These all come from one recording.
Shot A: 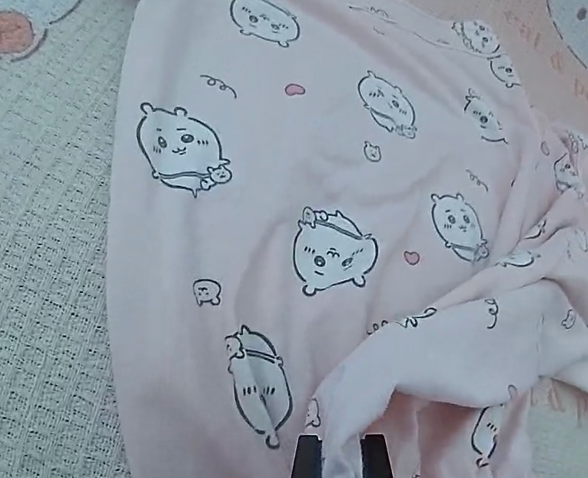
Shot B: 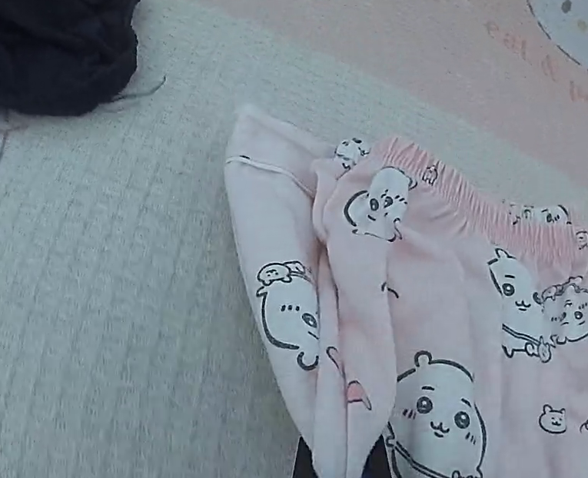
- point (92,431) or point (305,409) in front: point (305,409)
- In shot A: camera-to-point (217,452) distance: 140mm
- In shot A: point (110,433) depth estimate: 132mm
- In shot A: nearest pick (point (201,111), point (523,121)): point (201,111)
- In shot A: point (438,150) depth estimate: 265mm
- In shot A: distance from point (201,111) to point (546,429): 238mm
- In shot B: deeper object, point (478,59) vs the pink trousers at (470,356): point (478,59)
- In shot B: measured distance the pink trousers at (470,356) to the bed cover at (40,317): 144mm
